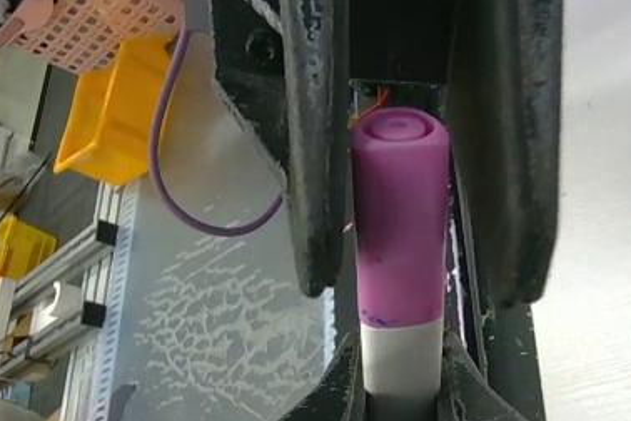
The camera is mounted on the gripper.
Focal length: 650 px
The pink cap at (401, 147) measures 1 centimetre across.
At its longest, the pink cap at (401, 147) measures roughly 3 centimetres.
